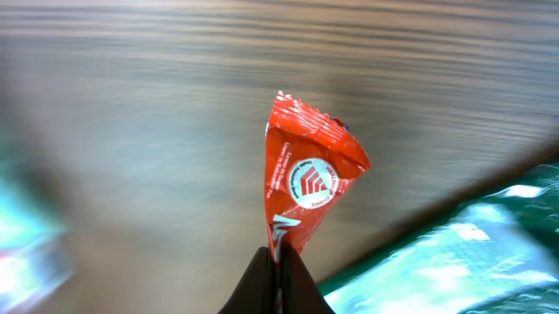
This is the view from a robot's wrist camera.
What's the range from the camera to the point at 421,233?

About 130 millimeters.

Along the camera's depth axis, how much farther is the point at 406,289 than the point at 532,76?

About 44 millimeters.

Need the closer of the point at 85,132 and the point at 387,63 to the camera.

The point at 387,63.

Give me the range from the camera to the point at 410,201.

About 127 millimeters.

I want to know how far the point at 274,213 is from the camera.

About 84 millimeters.

